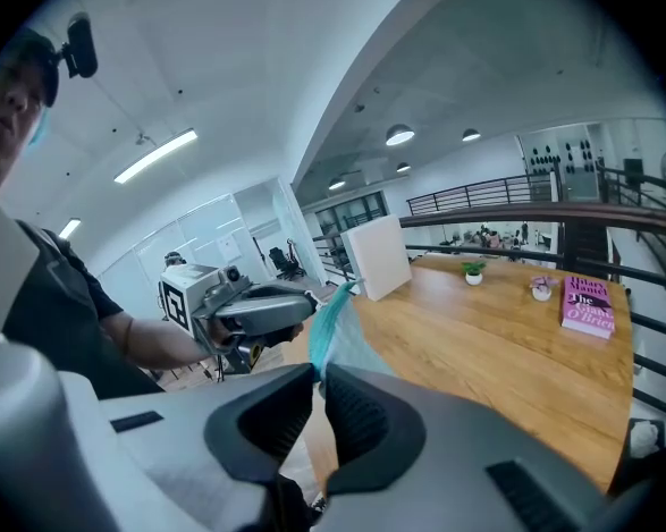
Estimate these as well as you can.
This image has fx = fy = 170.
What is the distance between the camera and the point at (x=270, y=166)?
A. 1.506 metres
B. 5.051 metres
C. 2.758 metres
C

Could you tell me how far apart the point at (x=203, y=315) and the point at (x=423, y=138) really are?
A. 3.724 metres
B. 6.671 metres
B

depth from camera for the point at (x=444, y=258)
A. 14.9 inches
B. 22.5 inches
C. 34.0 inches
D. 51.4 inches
C

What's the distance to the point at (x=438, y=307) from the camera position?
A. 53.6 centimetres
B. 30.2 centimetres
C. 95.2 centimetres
A

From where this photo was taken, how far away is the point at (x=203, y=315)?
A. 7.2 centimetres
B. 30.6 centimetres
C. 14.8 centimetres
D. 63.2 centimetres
C

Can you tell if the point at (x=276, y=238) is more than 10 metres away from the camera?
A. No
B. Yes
A

